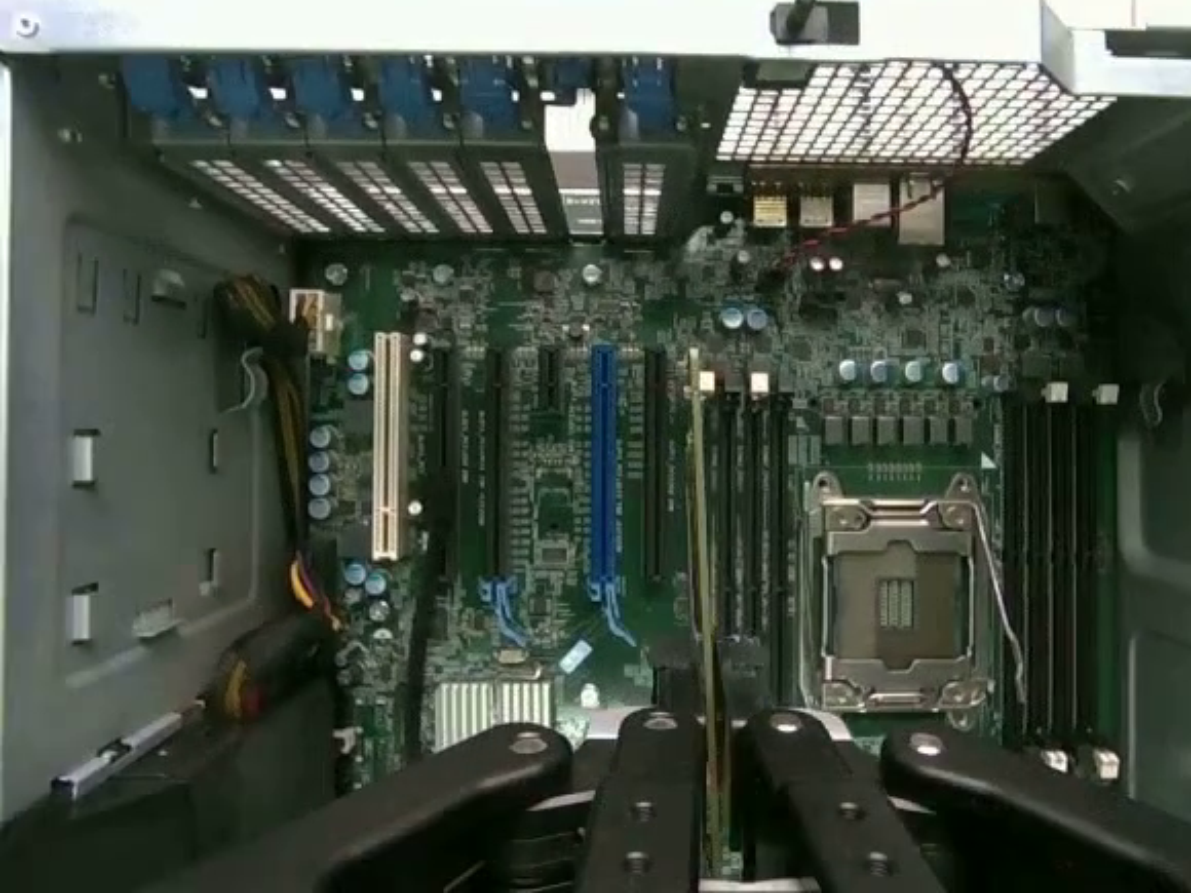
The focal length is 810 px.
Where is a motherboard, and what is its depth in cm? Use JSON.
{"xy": [727, 440], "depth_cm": 32.2}
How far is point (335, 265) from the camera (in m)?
0.32
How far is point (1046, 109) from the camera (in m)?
0.24
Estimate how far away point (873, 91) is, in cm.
22.9
